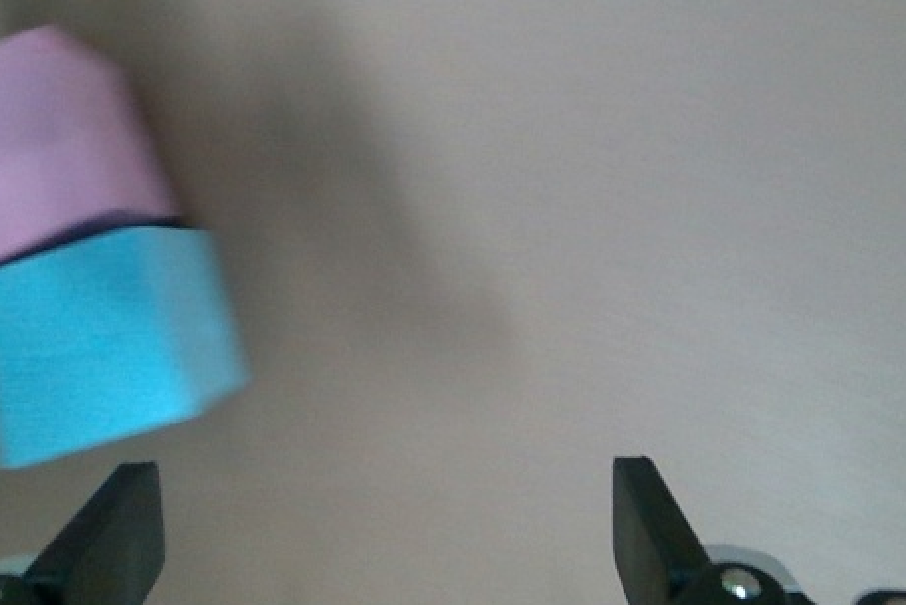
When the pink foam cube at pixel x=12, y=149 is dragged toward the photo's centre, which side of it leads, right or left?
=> right
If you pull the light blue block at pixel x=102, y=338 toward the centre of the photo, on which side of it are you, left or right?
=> right
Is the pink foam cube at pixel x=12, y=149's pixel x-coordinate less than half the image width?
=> yes
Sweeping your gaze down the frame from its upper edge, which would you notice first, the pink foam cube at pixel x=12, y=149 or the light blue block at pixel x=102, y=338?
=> the pink foam cube
